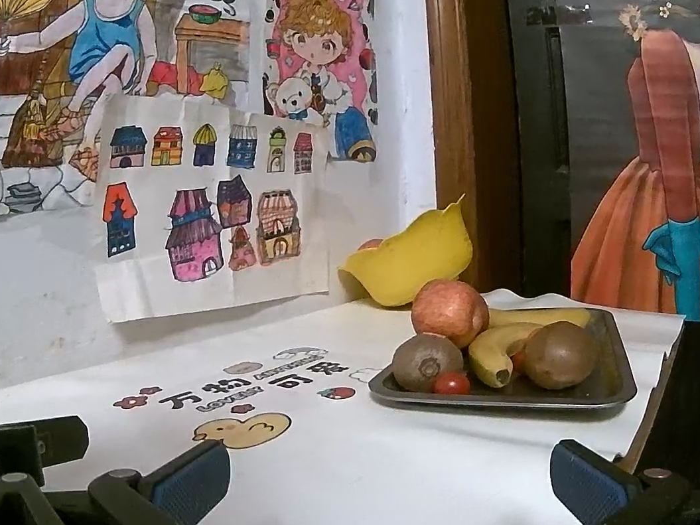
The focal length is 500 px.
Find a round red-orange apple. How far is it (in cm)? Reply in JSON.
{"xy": [448, 308], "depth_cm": 42.4}
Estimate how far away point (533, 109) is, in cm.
95.2
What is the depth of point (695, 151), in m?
0.847
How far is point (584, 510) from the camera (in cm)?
10.7
